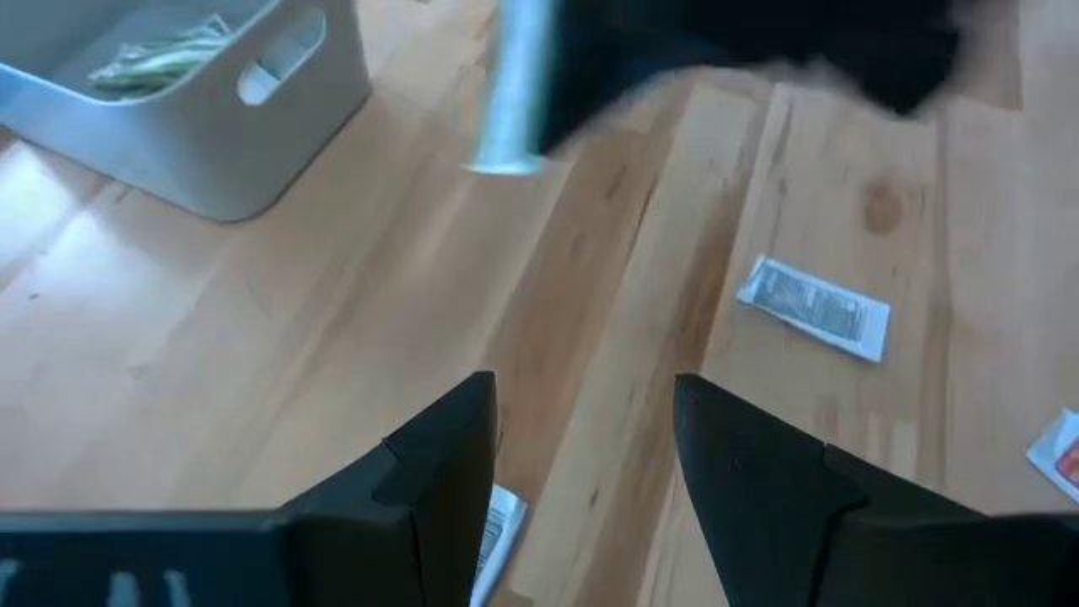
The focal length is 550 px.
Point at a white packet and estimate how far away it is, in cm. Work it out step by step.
Pixel: (837, 314)
Edges: (747, 281), (885, 334)
Size in the image = √((885 − 747)² + (334 − 281)²) = 148 px
Real size ≈ 6.3 cm
Distance from the camera = focal length × real size ÷ size in the image = 550 × 6.3 ÷ 148 = 23.4 cm
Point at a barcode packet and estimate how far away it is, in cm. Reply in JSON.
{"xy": [508, 508], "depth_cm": 20.6}
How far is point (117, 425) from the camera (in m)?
0.224
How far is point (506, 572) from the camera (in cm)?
19.7
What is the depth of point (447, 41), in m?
0.339
